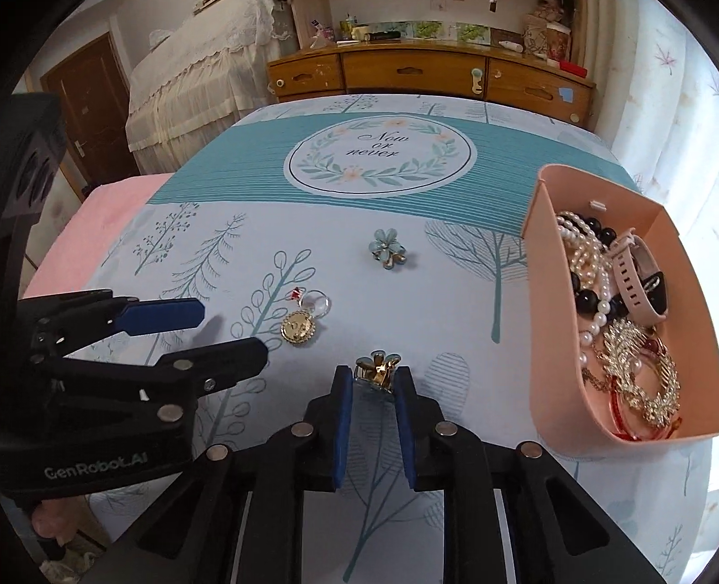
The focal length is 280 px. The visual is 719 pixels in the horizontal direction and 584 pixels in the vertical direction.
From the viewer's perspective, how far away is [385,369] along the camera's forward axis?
116mm

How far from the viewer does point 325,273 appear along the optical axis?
174 millimetres

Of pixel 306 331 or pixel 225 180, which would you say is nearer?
pixel 306 331

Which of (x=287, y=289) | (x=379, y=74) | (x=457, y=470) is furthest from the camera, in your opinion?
(x=379, y=74)

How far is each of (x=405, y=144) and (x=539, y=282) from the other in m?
0.210

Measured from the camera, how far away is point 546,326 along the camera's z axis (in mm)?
110

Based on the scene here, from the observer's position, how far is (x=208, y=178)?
0.304 meters

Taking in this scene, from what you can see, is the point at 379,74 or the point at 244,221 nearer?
the point at 244,221

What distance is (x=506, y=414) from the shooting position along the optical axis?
0.109 meters

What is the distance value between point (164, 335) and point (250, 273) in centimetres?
8.1

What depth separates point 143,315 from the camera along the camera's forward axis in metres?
0.120

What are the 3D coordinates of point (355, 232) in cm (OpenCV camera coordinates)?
(-0.3, -4.2, 19.2)

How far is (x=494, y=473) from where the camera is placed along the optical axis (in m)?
0.057

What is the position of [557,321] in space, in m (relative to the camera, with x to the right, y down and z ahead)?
(0.084, 0.011, 0.097)

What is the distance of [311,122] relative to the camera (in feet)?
1.164

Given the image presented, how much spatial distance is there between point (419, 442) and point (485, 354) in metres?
0.077

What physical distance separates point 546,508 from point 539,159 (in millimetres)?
316

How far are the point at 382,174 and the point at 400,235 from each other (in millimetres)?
82

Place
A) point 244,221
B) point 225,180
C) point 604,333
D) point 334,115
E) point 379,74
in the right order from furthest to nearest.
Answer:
point 379,74 > point 334,115 > point 225,180 > point 244,221 > point 604,333

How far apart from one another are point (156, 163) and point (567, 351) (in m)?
2.221

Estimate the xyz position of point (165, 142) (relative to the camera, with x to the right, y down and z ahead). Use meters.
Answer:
(-1.198, -0.940, 1.231)

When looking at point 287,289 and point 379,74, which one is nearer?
point 287,289

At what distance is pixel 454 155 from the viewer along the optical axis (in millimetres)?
243
